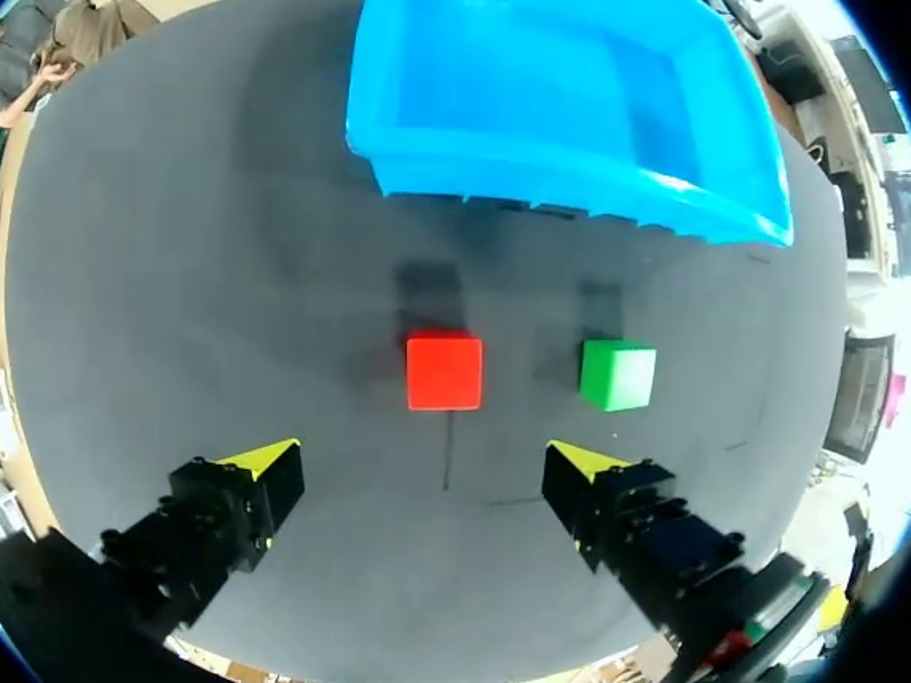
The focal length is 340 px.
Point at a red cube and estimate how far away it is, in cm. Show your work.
Location: (442, 372)
Opposite edges: (407, 370), (481, 370)
Size in pixels = 481 - 407 = 74 px
Real size ≈ 2.9 cm
Distance = focal length × real size / size in pixels = 340 × 2.9 / 74 = 13.3 cm
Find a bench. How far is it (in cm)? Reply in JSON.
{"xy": [185, 252], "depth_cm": 14.8}
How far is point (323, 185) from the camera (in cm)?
14.9
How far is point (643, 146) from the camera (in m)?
0.149
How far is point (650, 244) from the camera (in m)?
0.158
